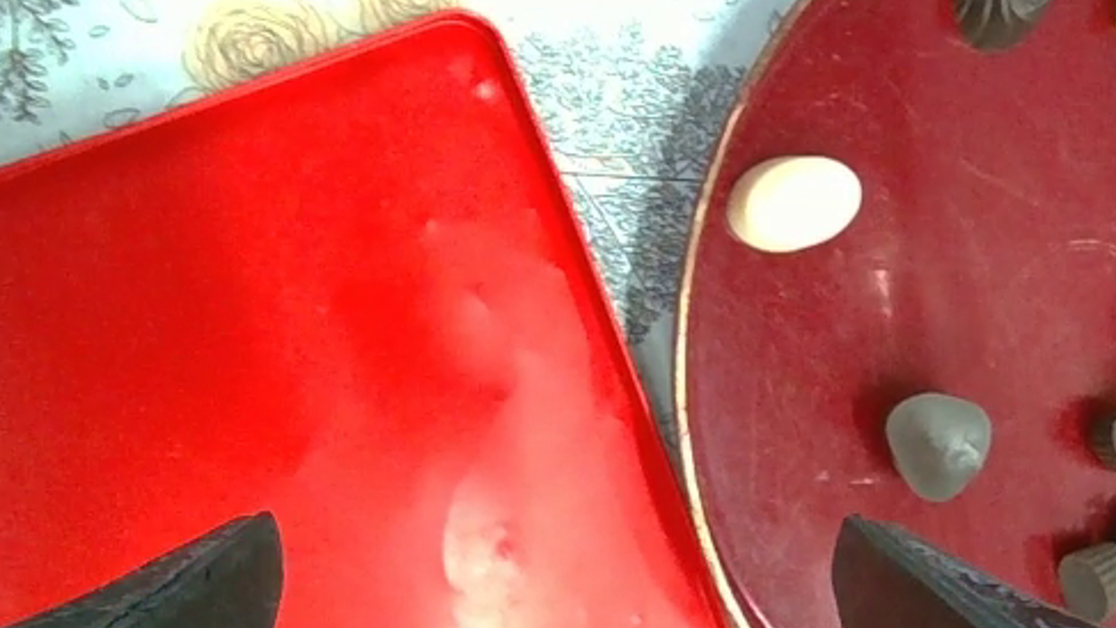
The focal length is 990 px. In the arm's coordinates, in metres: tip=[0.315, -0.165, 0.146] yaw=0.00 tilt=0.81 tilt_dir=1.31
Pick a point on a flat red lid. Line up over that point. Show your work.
Flat red lid: at (170, 388)
Going straight down, the gripper lands at: (440, 444)
Gap right in the image: about -0.071 m
Gap up in the image: about 0.017 m
Image right, in the arm's axes = (cos(yaw), sin(yaw)) = (cos(0.00), sin(0.00)) = (1.000, 0.000)
Image up, in the arm's axes = (-sin(yaw), cos(yaw)) = (0.000, 1.000)
Move = gap right * image right + gap up * image up = -0.071 * (1.000, 0.000) + 0.017 * (0.000, 1.000) = (-0.071, 0.017) m
Target = tip + move = (0.315, -0.165) + (-0.071, 0.017) = (0.244, -0.148) m
Distance to move = sqrt((-0.071)^2 + 0.017^2) = 0.073 m
Lined up to begin with (within 0.02 m)? 0.073 >= 0.02, so no
